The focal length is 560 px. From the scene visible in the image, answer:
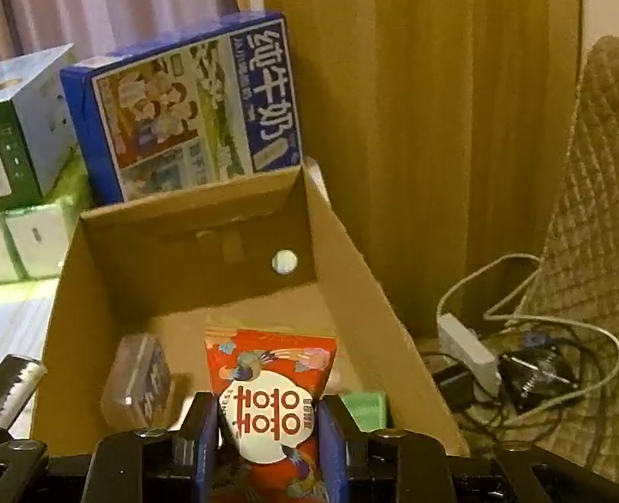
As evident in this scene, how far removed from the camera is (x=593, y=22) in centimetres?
77.6

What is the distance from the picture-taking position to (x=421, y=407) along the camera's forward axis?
11.96 inches

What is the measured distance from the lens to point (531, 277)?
37.26 inches

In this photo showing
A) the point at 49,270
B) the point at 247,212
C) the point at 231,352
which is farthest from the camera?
the point at 49,270

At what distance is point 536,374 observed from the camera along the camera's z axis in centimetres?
83.1

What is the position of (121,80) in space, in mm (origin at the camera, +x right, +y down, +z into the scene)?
(-200, -187, 578)

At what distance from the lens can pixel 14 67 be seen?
669 mm

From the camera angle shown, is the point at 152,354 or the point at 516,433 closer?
the point at 152,354

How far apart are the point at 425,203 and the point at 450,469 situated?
873 mm

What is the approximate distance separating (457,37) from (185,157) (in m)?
0.444

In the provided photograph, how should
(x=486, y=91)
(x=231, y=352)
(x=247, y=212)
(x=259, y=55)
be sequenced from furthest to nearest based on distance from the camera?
(x=486, y=91) > (x=259, y=55) > (x=247, y=212) > (x=231, y=352)

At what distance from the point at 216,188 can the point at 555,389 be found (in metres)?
0.610

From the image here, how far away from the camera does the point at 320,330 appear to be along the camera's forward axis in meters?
0.524

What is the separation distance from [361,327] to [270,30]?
44.3 centimetres

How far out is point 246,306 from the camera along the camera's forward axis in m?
0.562

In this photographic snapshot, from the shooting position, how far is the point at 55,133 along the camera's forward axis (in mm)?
652

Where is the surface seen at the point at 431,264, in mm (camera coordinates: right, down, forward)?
(216, 23, 1003)

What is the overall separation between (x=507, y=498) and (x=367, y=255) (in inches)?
34.89

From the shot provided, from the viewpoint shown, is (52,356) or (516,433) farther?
(516,433)

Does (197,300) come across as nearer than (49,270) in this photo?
Yes

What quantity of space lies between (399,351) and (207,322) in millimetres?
268

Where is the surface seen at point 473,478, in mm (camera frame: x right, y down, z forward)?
(27, 36, 86)

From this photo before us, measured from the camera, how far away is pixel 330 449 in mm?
116
